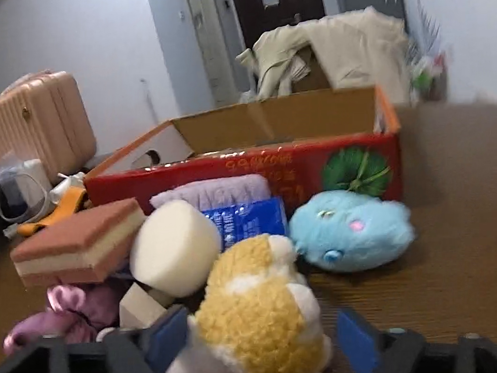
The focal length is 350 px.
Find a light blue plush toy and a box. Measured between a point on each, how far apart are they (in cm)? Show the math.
Light blue plush toy: pixel (344, 232), depth: about 22.3 cm
Box: pixel (229, 139), depth: about 53.0 cm
Gap across the image: about 18.0 cm
Depth gap = 53.0 - 22.3 = 30.7 cm
Distance = sqrt(gap across the image^2 + depth gap^2) = sqrt(18.0^2 + 30.7^2) = 35.6 cm
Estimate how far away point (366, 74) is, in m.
0.984
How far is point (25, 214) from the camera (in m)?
0.546
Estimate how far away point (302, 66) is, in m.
1.052
